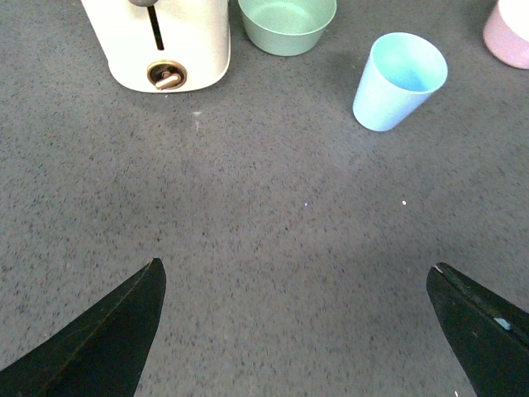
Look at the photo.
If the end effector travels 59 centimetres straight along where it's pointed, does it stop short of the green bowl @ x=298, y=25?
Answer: no
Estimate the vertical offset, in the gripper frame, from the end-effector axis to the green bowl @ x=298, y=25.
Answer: up 5.7 centimetres
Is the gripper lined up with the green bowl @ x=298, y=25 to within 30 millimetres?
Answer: no
